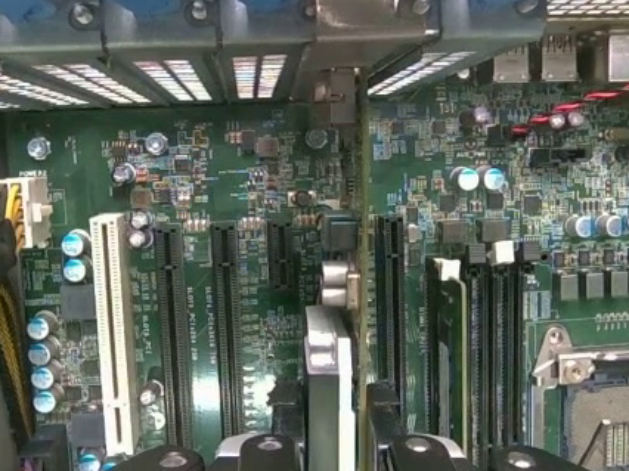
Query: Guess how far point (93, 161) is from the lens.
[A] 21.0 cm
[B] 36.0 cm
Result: [A]
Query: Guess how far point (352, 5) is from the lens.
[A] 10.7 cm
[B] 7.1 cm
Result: [A]
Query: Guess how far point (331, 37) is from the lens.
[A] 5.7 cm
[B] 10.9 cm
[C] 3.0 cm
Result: [B]
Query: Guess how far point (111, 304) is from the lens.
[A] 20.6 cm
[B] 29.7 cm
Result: [A]
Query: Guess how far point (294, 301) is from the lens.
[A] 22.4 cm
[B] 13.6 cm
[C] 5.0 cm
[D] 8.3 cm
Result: [A]
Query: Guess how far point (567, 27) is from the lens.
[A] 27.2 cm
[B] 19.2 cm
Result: [B]
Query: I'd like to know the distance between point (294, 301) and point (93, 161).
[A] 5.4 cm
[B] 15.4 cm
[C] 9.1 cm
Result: [C]
